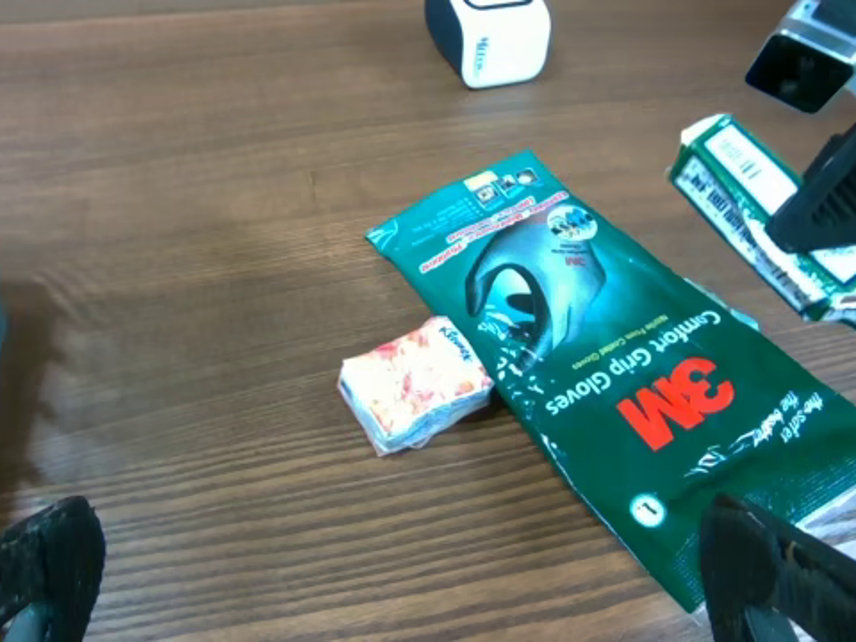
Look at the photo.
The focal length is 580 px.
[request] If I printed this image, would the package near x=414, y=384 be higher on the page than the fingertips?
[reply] Yep.
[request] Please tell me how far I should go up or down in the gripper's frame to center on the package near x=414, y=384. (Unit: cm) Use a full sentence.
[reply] The up/down offset of the package near x=414, y=384 from the tool axis, in gripper coordinates, is 9.2cm down.
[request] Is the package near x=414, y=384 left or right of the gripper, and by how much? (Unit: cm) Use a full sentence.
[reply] The side offset from the fingertips to the package near x=414, y=384 works out to 0.6cm to the right.
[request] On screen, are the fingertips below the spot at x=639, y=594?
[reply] Nope.
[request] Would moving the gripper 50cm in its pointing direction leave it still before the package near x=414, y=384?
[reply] Nope.
